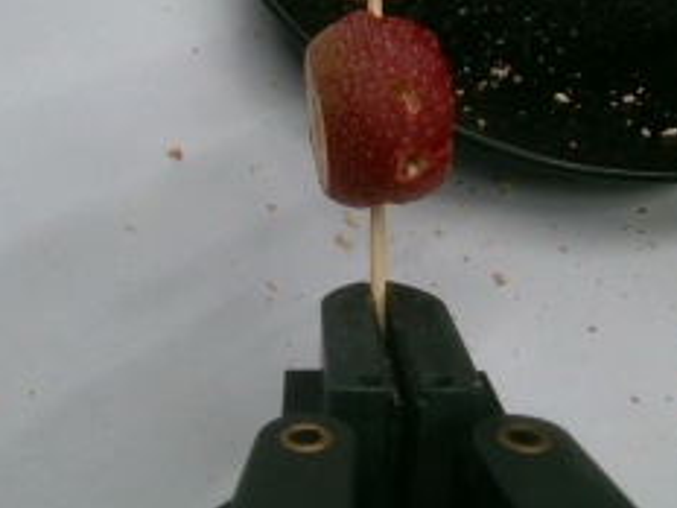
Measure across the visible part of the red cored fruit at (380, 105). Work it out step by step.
Actual size ~ 2.5 cm
Edge pixels: (371, 17), (392, 202)
Size in pixels = sqrt((392 - 371)**2 + (202 - 17)**2) = 186 px
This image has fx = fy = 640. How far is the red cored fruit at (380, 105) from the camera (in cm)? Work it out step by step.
Depth = focal length * actual size / size in pixels = 640 * 2.5 / 186 = 8.6 cm
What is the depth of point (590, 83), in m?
0.21
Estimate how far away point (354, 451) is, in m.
0.07
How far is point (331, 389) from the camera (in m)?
0.08
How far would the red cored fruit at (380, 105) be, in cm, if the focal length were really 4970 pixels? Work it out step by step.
Depth = focal length * actual size / size in pixels = 4970 * 2.5 / 186 = 66.8 cm
